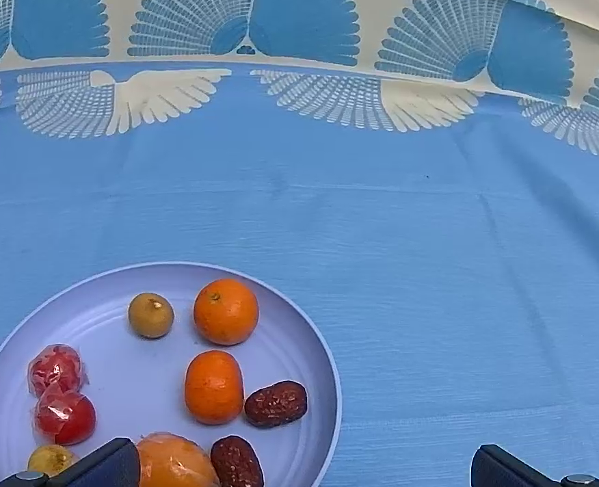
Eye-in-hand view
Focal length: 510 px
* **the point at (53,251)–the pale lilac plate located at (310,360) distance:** 22.8 centimetres
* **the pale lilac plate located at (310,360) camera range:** 27.1 centimetres
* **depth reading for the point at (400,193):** 42.8 centimetres
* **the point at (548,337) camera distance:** 30.9 centimetres
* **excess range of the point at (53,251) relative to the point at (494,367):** 7.8 centimetres
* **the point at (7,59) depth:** 55.8 centimetres
